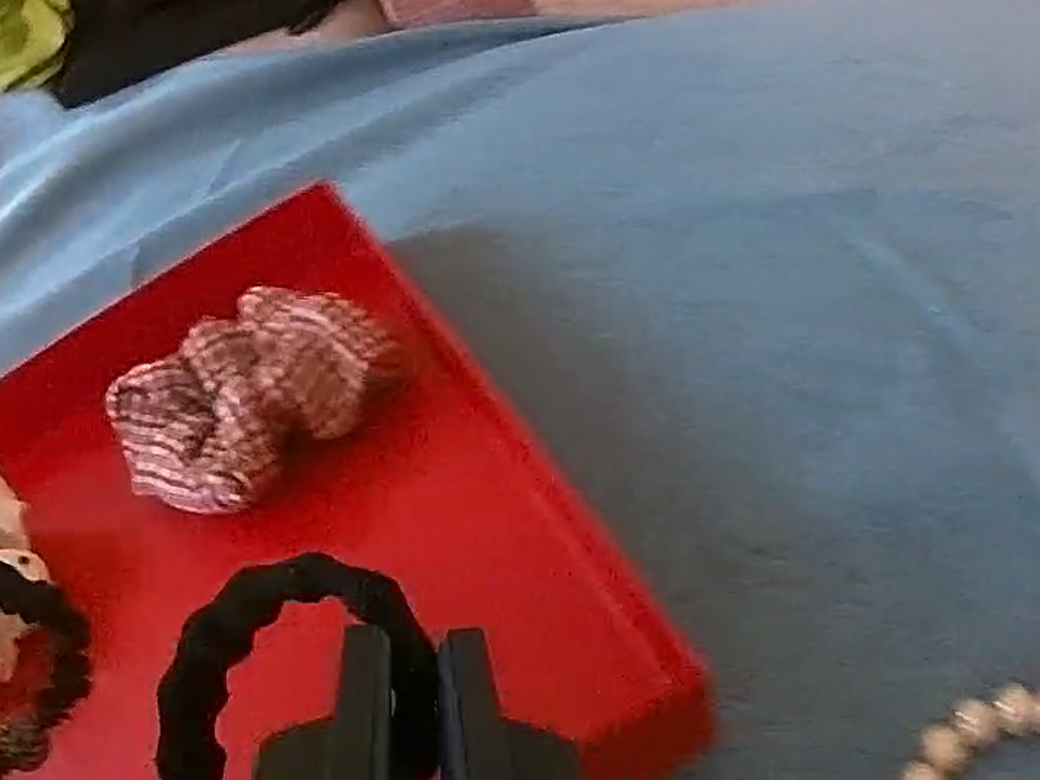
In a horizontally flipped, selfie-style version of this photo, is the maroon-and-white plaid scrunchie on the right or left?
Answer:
right
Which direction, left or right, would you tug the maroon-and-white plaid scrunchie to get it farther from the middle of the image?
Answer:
left
